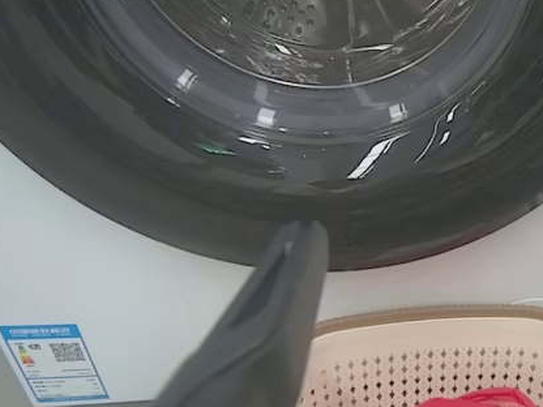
> Is the camera closer to point (x=407, y=395) than to point (x=341, y=38)? (Y/N)
N
> how far away is point (x=341, y=38) from point (x=0, y=279)
In centimeters, please. No need to be exact.
34 centimeters
> Farther one, point (x=469, y=68) or point (x=0, y=279)?
point (x=0, y=279)
